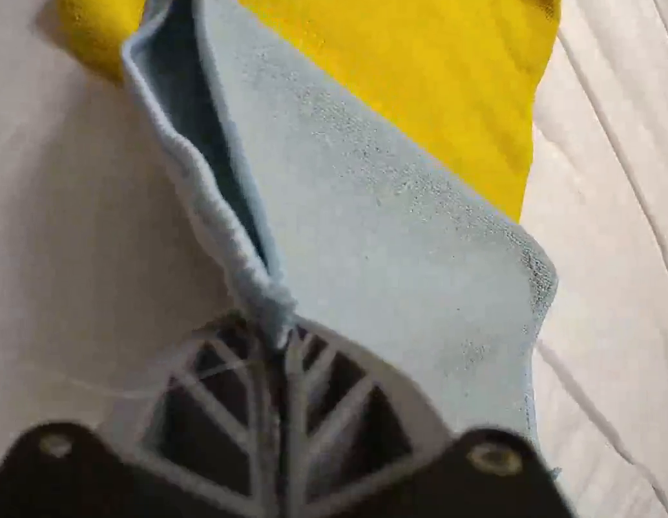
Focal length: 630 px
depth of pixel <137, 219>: 19.2 centimeters.
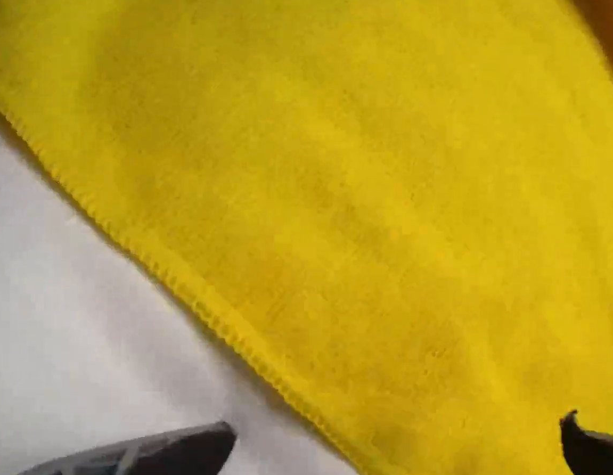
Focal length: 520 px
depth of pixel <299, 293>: 11.8 centimeters.
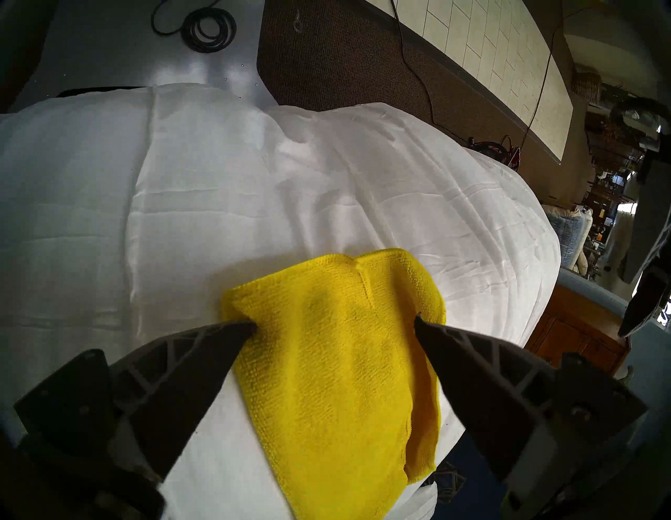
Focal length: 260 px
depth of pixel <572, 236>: 257.8 centimeters.
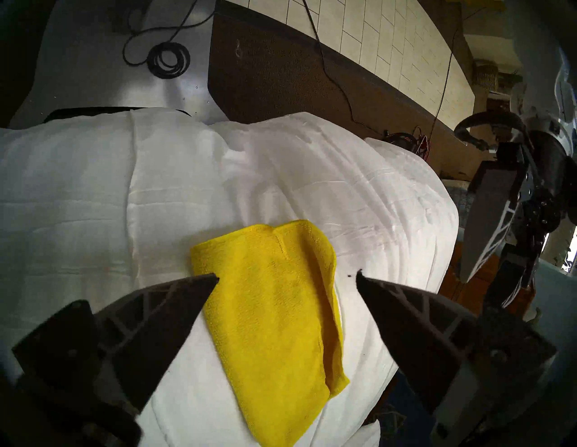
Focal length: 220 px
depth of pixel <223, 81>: 77.9 centimeters.
